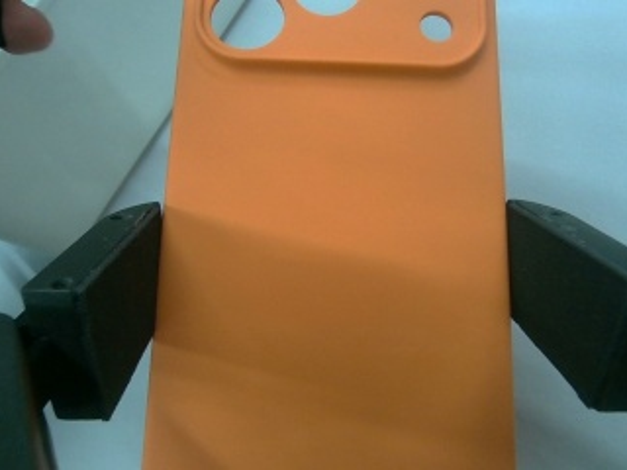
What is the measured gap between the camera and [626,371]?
62mm

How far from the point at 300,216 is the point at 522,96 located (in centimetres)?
13.4

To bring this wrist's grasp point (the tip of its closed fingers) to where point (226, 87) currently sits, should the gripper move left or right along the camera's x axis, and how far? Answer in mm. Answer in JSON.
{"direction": "left", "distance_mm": 23}

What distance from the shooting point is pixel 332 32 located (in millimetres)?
86

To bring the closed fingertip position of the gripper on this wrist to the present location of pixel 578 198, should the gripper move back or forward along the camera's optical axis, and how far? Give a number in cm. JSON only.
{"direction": "forward", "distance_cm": 3.3}

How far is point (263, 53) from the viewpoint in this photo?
8.5 centimetres

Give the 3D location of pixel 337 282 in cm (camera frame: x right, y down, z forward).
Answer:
(0.4, 0.9, 7.9)

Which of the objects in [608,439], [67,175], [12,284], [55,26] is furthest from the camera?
[12,284]

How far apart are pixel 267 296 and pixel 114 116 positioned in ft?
0.70

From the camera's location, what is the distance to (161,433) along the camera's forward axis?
0.08 meters

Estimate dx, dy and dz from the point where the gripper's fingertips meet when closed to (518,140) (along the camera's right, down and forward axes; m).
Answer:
(0.072, -0.043, 0.051)

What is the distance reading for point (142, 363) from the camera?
0.20m

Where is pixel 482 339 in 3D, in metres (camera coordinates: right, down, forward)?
(0.031, 0.019, 0.078)

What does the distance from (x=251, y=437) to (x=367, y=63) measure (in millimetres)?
75

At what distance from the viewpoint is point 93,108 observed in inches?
9.12

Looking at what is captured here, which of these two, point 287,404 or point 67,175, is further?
point 67,175

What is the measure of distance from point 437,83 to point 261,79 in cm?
3.5

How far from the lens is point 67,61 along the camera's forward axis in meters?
0.21

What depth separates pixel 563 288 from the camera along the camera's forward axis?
0.232 feet

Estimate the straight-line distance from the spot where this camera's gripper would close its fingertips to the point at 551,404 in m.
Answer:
0.08

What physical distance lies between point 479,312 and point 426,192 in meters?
0.02

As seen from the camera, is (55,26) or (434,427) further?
(55,26)

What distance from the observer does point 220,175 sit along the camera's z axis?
0.08m

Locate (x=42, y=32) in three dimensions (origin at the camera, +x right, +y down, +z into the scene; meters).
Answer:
(-0.090, -0.067, 0.137)

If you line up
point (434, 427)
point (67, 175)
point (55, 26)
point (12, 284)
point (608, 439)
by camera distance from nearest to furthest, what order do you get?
1. point (434, 427)
2. point (608, 439)
3. point (55, 26)
4. point (67, 175)
5. point (12, 284)
